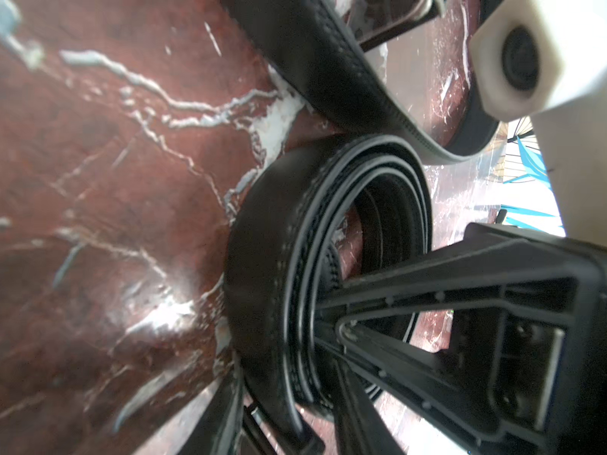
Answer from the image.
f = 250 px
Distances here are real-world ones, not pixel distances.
The distance of the spot at (473, 43) from the spot at (134, 19) is about 106 mm.
Of the spot at (530, 175) and the spot at (134, 19), the one nearer the lens is the spot at (134, 19).
From the look of it, the spot at (403, 356) is 105 mm from the camera.
From the look of it, the spot at (473, 43) is 91 mm from the camera.
The real-world distance between the spot at (472, 281) and the spot at (491, 300) is approximately 6 mm.
The spot at (530, 175) and the spot at (403, 356) are 671 mm apart.
The spot at (139, 50) is at a depth of 64 mm.
